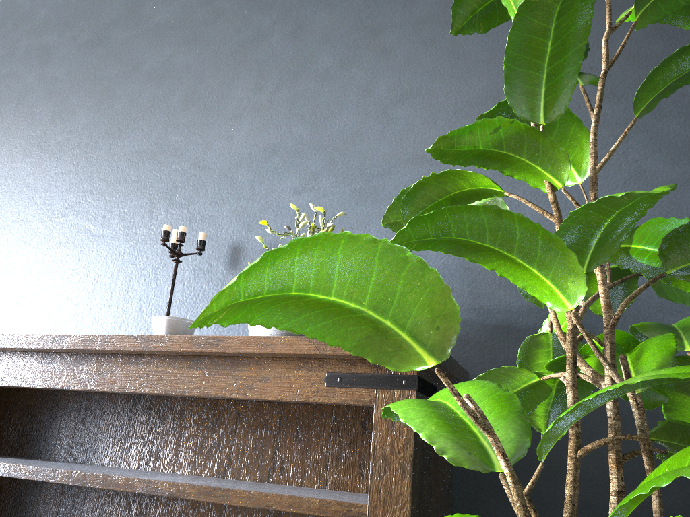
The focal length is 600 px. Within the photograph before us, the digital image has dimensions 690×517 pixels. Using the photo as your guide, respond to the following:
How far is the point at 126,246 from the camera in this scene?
2.16m

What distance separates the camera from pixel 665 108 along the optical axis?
163 centimetres

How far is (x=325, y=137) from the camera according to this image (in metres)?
2.00

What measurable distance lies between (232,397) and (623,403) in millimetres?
934

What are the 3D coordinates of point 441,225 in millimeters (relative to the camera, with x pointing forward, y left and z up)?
(751, -121, 53)

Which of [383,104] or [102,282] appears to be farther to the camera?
[102,282]

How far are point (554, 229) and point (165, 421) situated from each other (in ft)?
4.19

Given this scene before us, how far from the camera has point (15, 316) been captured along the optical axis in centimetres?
225

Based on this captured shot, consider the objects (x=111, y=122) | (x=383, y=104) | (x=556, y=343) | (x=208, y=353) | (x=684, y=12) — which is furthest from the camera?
(x=111, y=122)

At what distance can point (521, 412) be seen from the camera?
66 cm

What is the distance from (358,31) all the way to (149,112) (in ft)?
2.87

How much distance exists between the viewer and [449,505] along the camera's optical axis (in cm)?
147

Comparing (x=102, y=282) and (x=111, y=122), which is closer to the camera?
(x=102, y=282)

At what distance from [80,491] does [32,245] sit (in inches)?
39.5

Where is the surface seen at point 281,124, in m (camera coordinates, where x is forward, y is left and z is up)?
(2.09, 0.22, 0.50)

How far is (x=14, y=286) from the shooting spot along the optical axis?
2.30 metres

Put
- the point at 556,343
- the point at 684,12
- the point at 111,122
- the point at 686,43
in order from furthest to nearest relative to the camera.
the point at 111,122, the point at 686,43, the point at 684,12, the point at 556,343

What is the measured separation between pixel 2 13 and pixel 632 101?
288 centimetres

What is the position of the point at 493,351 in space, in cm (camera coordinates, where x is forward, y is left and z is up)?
(159, -40, -22)

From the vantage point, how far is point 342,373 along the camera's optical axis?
1.27 metres

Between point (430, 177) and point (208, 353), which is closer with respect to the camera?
point (430, 177)

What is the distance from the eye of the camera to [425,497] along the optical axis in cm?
124

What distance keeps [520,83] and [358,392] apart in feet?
2.21
